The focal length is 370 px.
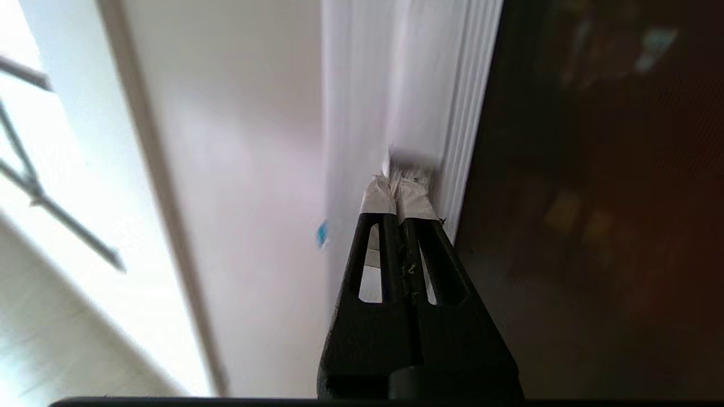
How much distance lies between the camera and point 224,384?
1.183 meters

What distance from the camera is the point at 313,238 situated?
0.568 metres

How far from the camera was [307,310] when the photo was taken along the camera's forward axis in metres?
0.669

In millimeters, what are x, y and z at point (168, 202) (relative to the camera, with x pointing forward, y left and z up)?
(790, 424, 9)

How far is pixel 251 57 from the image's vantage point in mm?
476

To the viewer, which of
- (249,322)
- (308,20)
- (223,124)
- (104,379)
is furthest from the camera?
(104,379)

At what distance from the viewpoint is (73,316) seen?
6.051 feet

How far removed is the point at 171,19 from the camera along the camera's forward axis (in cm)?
52.9

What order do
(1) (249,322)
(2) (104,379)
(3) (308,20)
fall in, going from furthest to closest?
(2) (104,379) > (1) (249,322) > (3) (308,20)

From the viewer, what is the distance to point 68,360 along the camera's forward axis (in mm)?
1655

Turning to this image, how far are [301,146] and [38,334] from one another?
209.0 centimetres

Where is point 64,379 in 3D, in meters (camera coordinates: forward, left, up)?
(1.581, 1.303, -0.753)

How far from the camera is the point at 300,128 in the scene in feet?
1.589

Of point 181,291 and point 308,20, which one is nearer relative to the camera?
point 308,20

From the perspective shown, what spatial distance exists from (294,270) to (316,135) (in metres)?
0.264

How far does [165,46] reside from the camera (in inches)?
22.27

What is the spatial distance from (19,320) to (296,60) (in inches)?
91.13

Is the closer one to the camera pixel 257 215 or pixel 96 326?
pixel 257 215

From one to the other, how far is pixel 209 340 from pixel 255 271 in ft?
1.602

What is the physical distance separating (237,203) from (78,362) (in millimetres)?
1628

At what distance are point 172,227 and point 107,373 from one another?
4.065 feet

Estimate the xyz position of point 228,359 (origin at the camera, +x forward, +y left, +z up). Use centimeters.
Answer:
(104.3, 38.8, -43.9)

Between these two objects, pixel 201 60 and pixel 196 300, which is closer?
pixel 201 60
